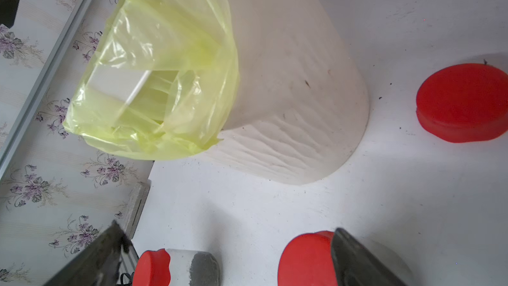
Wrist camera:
the loose red cap horizontal offset from tool tip: Right by 8.9 inches
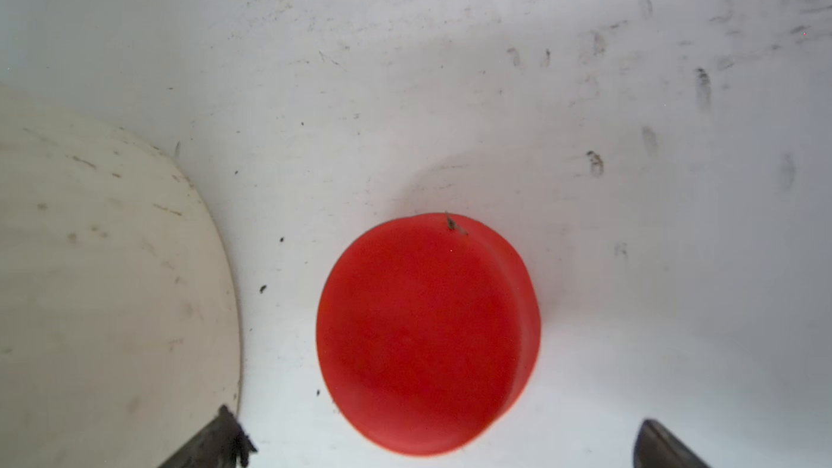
the loose red cap at <426, 331> horizontal offset from tool tip: Left by 0.1 inches
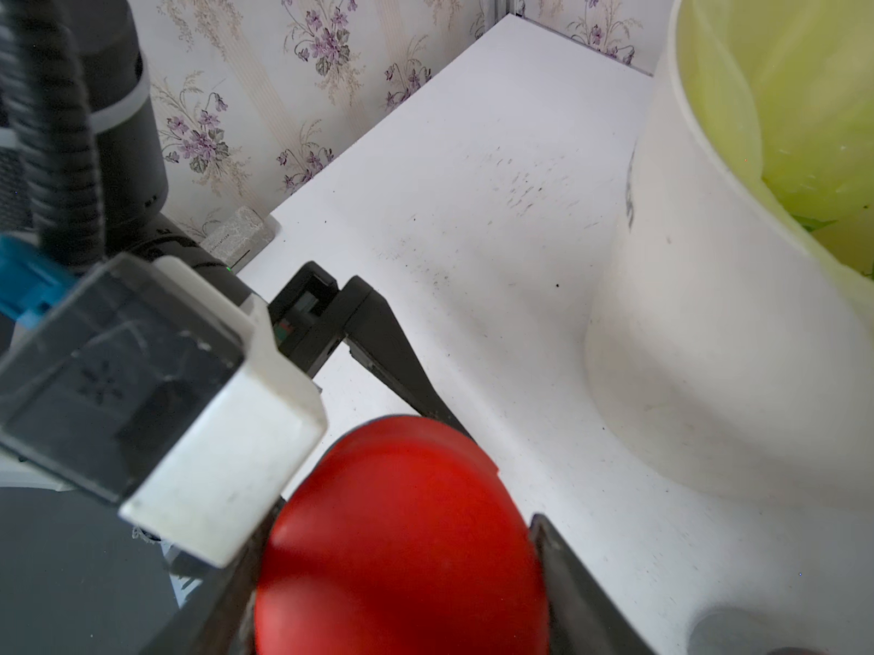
the cream bin at <727, 340> horizontal offset from tool tip: Right by 4.9 inches
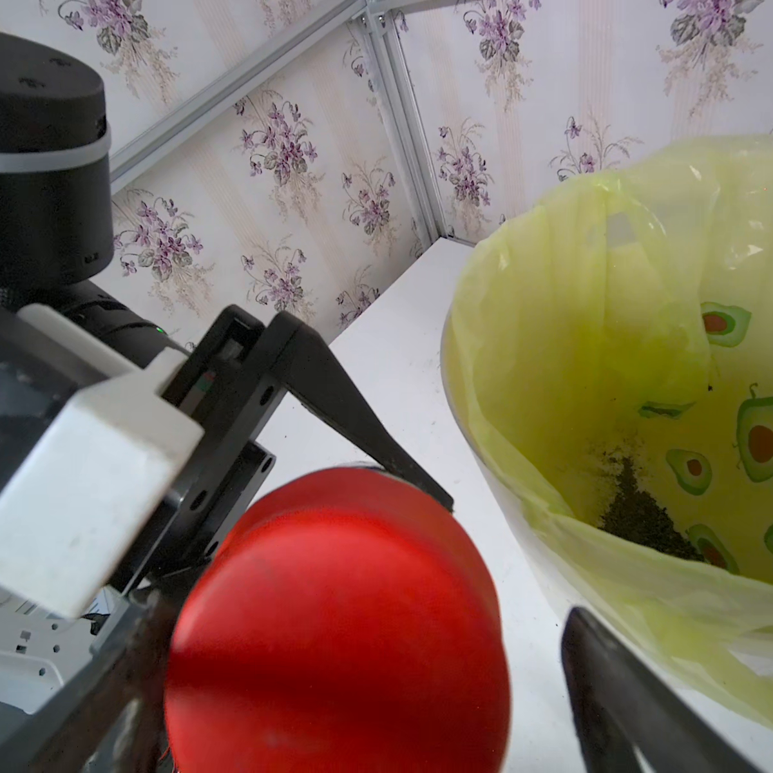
the yellow avocado-print bag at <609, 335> horizontal offset from tool tip: Right by 7.9 inches
